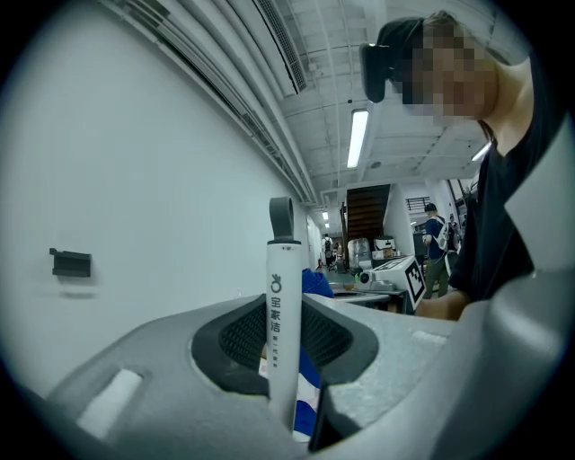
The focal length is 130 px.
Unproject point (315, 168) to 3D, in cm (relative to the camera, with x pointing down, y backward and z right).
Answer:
(-133.2, -290.2, 71.2)

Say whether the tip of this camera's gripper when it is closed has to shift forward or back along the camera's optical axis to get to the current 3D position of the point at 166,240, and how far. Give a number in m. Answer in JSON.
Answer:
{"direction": "forward", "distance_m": 0.518}

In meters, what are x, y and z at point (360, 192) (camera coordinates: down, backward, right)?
(-0.983, -3.530, 2.182)

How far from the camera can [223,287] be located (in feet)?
3.204

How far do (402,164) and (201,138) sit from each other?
160.04 inches

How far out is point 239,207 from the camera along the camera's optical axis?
4.340 ft

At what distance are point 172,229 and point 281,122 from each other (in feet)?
4.954

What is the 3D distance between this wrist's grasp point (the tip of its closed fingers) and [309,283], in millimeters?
59

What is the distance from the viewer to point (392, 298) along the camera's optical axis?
0.474 ft

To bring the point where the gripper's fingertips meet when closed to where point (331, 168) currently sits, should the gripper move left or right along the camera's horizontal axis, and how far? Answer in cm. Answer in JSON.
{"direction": "right", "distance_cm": 106.3}

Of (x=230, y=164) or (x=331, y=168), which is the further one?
(x=331, y=168)

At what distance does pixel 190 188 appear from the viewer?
2.653 ft

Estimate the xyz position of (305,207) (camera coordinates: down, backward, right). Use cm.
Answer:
(-64.3, -431.2, 66.3)

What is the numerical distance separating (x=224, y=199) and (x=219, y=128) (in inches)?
29.23

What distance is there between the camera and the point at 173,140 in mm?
668

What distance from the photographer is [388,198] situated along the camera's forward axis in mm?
3515

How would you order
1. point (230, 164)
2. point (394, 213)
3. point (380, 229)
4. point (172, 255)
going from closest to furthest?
point (172, 255), point (230, 164), point (394, 213), point (380, 229)

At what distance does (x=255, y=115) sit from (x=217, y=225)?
1333 millimetres

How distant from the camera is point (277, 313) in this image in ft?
0.285

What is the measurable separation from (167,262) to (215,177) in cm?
76.2

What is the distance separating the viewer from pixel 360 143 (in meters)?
1.623

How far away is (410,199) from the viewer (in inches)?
119.37

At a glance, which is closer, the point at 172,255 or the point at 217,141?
the point at 172,255

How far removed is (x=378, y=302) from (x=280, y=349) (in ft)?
0.478

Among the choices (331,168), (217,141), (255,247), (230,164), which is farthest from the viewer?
(331,168)

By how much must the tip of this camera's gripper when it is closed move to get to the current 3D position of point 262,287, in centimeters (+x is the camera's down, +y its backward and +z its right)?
(65.8, -140.9, -26.3)
